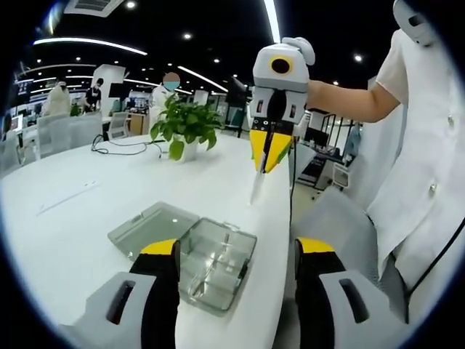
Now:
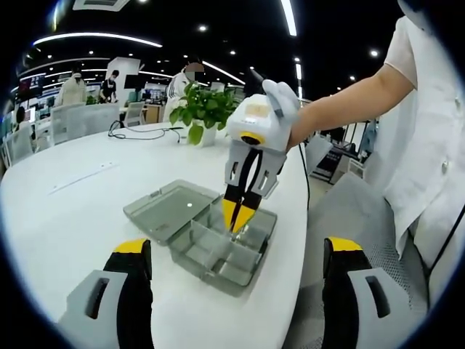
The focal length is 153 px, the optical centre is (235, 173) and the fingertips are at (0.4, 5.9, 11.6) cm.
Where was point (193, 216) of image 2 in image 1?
[178, 238]
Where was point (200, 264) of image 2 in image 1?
[183, 290]
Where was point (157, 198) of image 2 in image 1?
[139, 222]
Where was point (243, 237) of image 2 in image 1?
[224, 259]
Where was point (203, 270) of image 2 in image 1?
[186, 295]
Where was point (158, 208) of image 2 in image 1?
[140, 233]
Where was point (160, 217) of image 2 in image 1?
[143, 243]
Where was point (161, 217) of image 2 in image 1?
[144, 243]
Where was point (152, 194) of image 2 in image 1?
[134, 218]
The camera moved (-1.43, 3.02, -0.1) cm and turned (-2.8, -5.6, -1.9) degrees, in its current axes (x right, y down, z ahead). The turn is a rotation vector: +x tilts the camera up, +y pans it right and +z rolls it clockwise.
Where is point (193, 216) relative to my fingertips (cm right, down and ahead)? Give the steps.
Match in image 1: (178, 238)
Lens distortion: too large to triangulate
Depth ≈ 25.1 cm
Right of the camera ≈ -7.3 cm
Down from the camera ≈ 7.4 cm
Offset = (right, down, depth) - fingertips = (-7.3, 7.4, 25.1) - (0.4, 5.9, 11.6) = (-7.7, 1.5, 13.5) cm
Would closing now pinch that exact spot? no
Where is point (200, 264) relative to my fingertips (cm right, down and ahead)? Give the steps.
Match in image 1: (183, 290)
Lens distortion: too large to triangulate
Depth ≈ 15.4 cm
Right of the camera ≈ -4.2 cm
Down from the camera ≈ 10.7 cm
Offset = (right, down, depth) - fingertips = (-4.2, 10.7, 15.4) - (0.4, 5.9, 11.6) = (-4.6, 4.8, 3.8) cm
Would closing now pinch that exact spot? no
